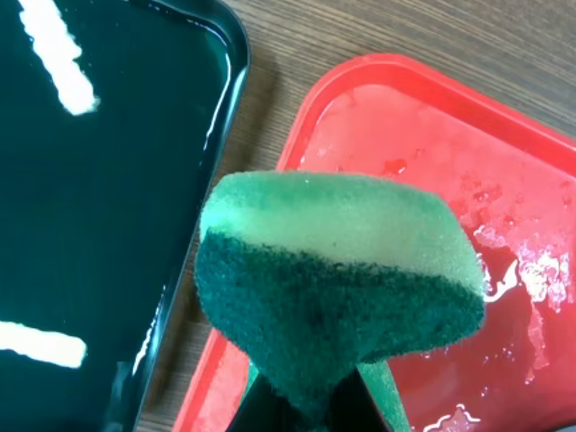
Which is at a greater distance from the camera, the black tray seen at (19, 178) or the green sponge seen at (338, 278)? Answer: black tray
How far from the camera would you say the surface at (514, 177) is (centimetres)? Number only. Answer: 25.9
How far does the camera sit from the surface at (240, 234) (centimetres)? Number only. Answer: 7.1
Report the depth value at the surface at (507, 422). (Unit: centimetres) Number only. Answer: 30.2
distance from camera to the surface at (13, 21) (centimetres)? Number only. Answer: 21.0
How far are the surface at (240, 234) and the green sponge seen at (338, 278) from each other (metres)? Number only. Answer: 0.018
